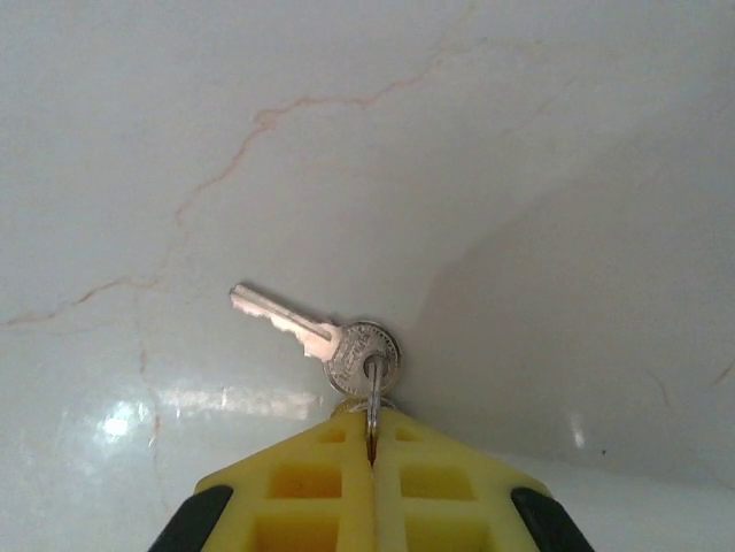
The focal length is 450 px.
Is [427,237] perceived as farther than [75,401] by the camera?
No

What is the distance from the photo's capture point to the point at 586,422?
92 mm

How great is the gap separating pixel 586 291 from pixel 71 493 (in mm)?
136

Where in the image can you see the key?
[308,328]

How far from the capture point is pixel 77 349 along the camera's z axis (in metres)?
0.108

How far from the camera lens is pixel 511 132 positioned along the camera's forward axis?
3.29 inches

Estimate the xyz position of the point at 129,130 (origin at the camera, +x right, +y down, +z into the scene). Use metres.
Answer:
(-0.050, -0.031, 0.095)

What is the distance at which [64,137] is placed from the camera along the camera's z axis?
0.321ft

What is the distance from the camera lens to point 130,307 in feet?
0.340

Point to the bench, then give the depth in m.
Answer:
(517,173), 0.085 m

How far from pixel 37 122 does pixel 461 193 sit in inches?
3.68

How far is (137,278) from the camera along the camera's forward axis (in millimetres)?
102

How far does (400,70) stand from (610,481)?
94 millimetres

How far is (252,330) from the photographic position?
10.0 cm

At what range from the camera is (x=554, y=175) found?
8.4cm

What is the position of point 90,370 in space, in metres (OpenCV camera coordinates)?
(-0.067, 0.024, 0.109)

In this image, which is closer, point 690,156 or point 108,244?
point 690,156
